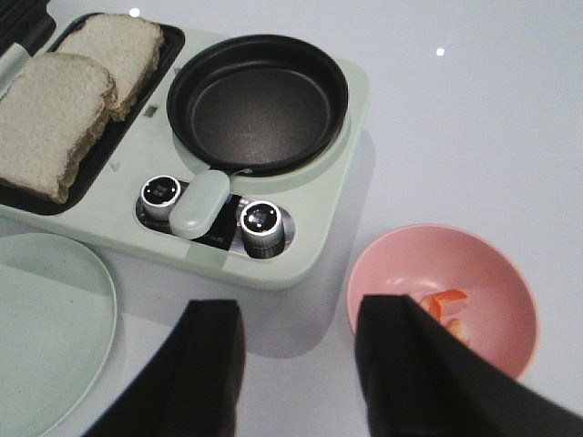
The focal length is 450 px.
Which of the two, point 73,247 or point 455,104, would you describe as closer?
point 73,247

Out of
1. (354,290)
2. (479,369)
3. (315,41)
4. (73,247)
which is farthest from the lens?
(315,41)

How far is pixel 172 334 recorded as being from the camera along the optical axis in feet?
0.316

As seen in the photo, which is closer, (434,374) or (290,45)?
(434,374)

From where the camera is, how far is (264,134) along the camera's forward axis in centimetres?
41.2

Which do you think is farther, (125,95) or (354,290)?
(125,95)

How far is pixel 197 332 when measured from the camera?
97 mm

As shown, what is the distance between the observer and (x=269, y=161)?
392 millimetres

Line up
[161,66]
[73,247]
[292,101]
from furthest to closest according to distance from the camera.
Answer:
[161,66] → [292,101] → [73,247]

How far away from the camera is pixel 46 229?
39.1 centimetres

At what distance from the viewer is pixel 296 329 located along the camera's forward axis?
0.374 metres

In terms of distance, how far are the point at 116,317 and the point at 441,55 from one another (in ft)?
1.516

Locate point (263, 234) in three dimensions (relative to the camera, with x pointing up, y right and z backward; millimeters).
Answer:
(-20, -19, -334)

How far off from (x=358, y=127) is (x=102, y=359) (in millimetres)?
288

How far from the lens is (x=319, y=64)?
1.432 ft

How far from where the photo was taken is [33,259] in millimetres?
407

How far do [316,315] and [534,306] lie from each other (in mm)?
163

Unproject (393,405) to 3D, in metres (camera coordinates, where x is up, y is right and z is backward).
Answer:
(-0.034, 0.018, -0.078)

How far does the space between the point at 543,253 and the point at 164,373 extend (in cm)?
40.6

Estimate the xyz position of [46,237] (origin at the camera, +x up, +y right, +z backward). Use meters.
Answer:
(-0.026, -0.215, -0.402)

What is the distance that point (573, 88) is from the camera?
1.678 feet

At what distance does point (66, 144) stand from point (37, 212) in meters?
0.061

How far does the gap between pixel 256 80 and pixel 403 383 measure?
40.5cm
